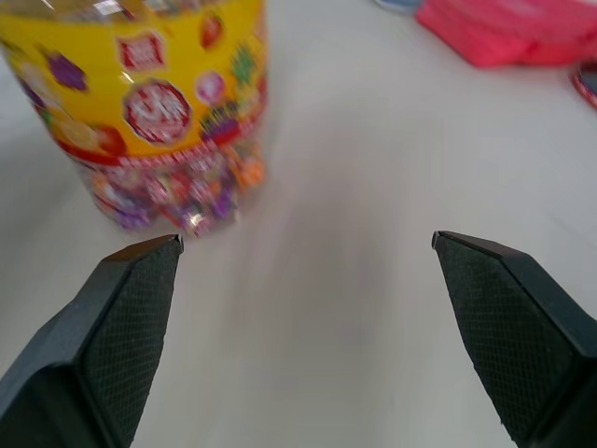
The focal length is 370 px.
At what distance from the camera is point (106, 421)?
0.201 ft

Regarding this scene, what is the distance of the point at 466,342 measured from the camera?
0.09 metres

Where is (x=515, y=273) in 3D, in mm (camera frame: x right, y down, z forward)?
(43, 10, 70)

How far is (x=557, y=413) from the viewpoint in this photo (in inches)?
2.34

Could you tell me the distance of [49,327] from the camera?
0.198 ft

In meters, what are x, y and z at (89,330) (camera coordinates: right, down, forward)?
(-0.033, 0.018, 0.059)

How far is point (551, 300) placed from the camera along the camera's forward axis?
0.209 feet

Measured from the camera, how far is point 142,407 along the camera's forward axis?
7.4 centimetres

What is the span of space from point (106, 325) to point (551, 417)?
0.08 metres

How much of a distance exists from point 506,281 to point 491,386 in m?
0.02

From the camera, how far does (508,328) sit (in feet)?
0.23

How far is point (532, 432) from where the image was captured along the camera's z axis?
64 mm

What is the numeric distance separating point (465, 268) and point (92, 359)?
0.261 ft

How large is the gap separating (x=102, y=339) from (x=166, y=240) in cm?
3.5

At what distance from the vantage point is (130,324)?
6.9 cm

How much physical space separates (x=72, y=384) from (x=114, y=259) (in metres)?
0.03

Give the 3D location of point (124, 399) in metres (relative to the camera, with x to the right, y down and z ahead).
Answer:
(-0.030, 0.032, 0.066)

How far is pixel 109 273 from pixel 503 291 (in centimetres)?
7.7
